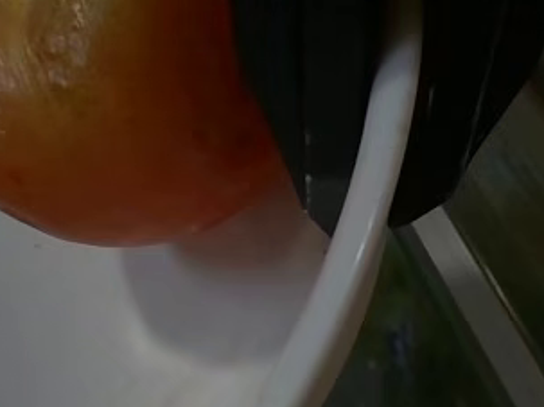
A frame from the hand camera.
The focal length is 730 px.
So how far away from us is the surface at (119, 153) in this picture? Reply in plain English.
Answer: Maybe 10.2 cm.
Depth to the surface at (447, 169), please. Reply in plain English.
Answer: 8.5 cm or so.
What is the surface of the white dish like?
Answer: Smooth and plain.
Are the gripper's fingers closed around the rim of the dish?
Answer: Yes, on either side of it.
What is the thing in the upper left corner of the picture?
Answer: A round orange-red fruit or vegetable, like a tomato.
